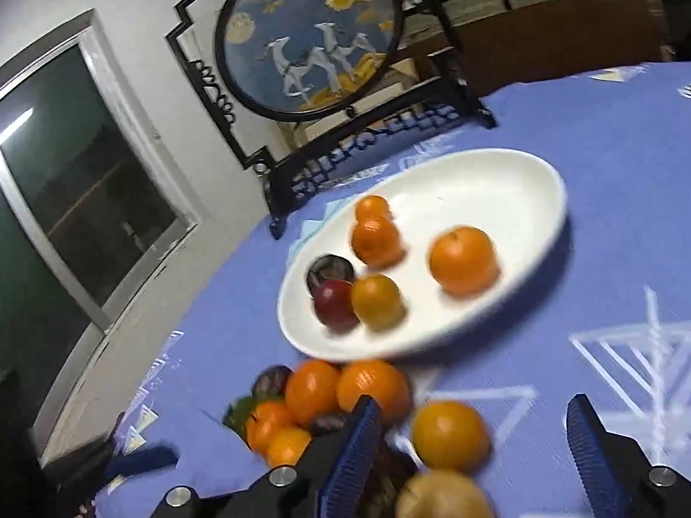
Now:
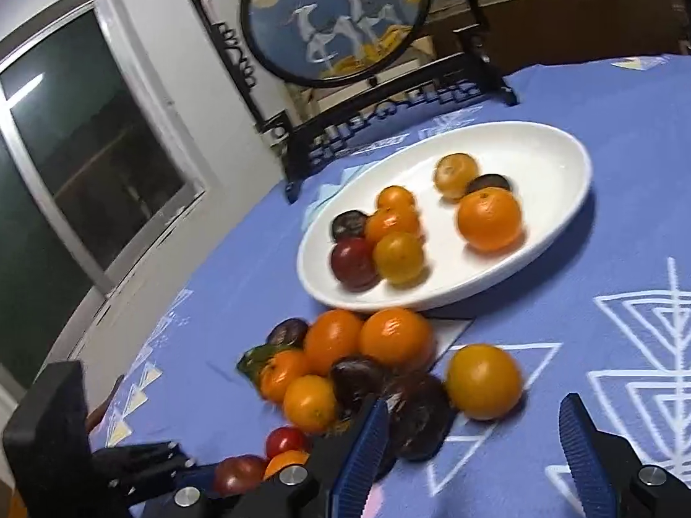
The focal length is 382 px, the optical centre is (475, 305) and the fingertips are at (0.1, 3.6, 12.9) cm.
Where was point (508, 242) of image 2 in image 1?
[481, 284]
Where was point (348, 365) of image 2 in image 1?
[324, 420]
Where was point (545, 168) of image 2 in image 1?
[519, 199]
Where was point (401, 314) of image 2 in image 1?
[374, 366]
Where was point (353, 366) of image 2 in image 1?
[329, 422]
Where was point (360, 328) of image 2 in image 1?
[336, 380]
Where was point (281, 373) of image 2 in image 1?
[264, 425]
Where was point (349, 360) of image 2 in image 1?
[325, 415]
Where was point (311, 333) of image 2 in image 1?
[290, 385]
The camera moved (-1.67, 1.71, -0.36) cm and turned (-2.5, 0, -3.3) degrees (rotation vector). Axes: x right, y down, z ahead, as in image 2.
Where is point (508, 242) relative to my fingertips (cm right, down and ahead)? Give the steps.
Same point in image 1: (481, 284)
Lens distortion: small
With the camera's turn undone = (481, 284) rotated by (2.5, 0, 3.3) degrees = (483, 268)
Parallax in y = 268 - 242 = 26 px
Pixels from centre = 268 - 305 = -37 px
Depth = (focal length × move down - pixels from centre × move ahead) / parallax = (382 × 1.71 - (-37) × (-0.36)) / 26 = (653.22 - 13.32) / 26 = 639.9 / 26 = 24.6 cm
Right of the camera = (x - centre x) × depth / focal length = (508 - 475) × 24.6 / 382 = 2.1 cm
Down from the camera = (y - centre y) × depth / focal length = (242 - 305) × 24.6 / 382 = -4.1 cm
Offset = (right, down, depth) - fingertips = (2.1, -4.1, 24.6) - (0.1, 3.6, 12.9) = (2.0, -7.7, 11.7) cm
Is that point where the fingertips would close? no
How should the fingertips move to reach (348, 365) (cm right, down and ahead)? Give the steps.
Same point in image 1: (324, 420)
Lens distortion: too large to triangulate
Estimated depth ≈ 19.0 cm
Right of the camera ≈ -6.6 cm
Down from the camera ≈ 3.1 cm
Offset = (right, down, depth) - fingertips = (-6.6, 3.1, 19.0) - (0.1, 3.6, 12.9) = (-6.7, -0.5, 6.1) cm
Is that point where the fingertips would close? no
